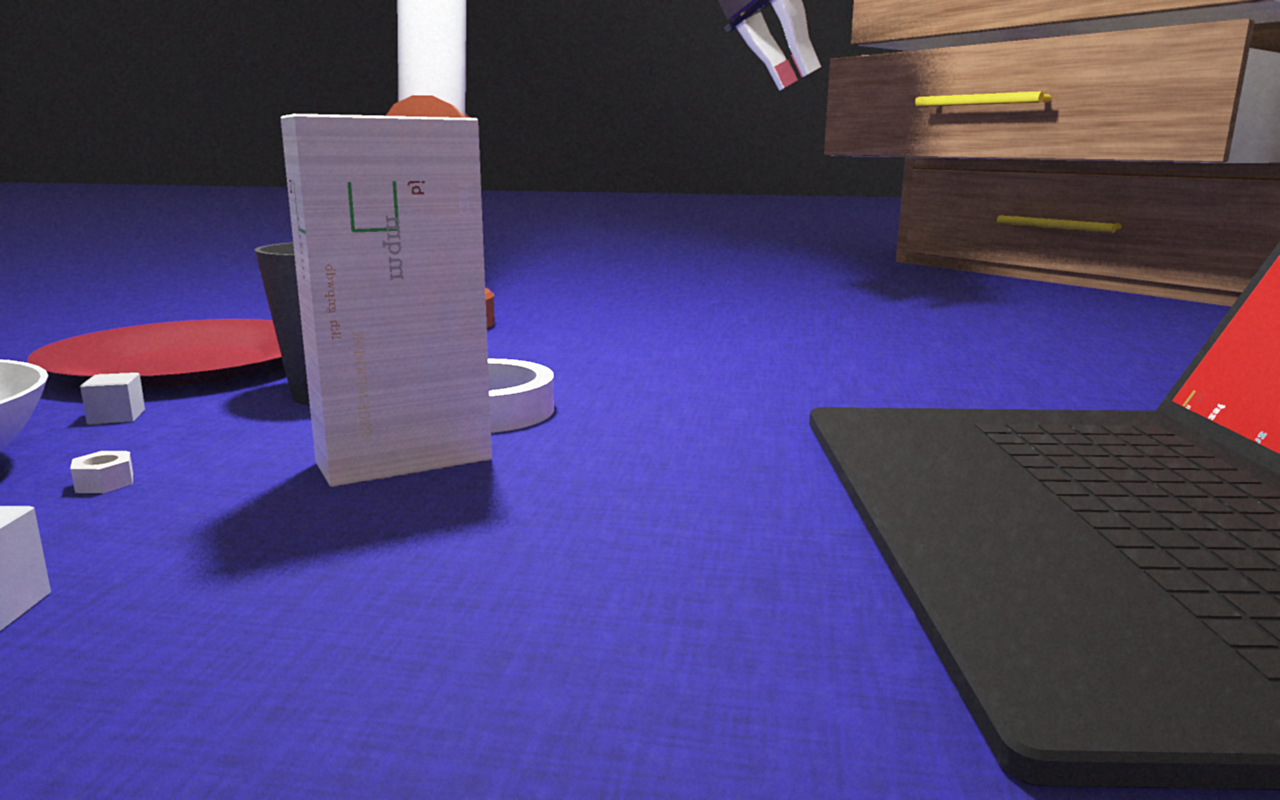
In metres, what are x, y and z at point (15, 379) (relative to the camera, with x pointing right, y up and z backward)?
(-0.363, 0.012, -0.509)

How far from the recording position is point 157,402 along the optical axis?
23.77 inches

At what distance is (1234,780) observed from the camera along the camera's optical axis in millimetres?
243

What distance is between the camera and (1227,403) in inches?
20.03

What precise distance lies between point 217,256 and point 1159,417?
1.312 meters

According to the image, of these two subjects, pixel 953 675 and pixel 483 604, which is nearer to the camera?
pixel 953 675

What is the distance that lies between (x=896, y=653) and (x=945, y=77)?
2.956 ft

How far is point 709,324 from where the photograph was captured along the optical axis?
88.3 cm

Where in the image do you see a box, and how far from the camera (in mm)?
(390, 291), 447 mm

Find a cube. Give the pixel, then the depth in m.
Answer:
(112, 398), 0.553 m

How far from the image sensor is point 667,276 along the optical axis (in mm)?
1205

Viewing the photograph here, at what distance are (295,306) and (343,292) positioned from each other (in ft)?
0.512

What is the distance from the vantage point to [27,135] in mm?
3655

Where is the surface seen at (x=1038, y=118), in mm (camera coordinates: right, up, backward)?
(432, 305, -949)

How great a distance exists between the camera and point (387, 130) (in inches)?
16.80

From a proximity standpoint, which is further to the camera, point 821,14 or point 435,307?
point 821,14

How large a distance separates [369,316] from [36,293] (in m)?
0.823

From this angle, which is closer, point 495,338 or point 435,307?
point 435,307

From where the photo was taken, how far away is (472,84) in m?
3.304
